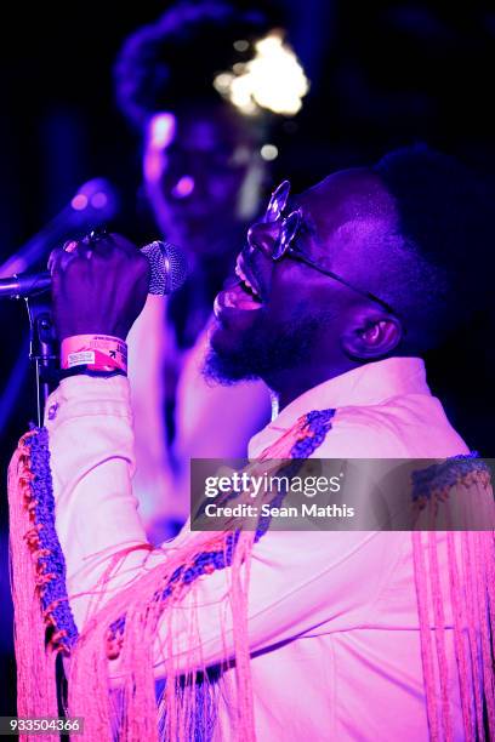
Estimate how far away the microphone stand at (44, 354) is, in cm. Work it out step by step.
Opposite edges: (31, 297), (42, 425)
Real size: about 12.2 cm
Apparent size = sqrt((42 - 31)^2 + (425 - 297)^2) = 128 px
Focal length: about 3160 px
Depth = focal length * real size / apparent size = 3160 * 12.2 / 128 = 301.2 cm
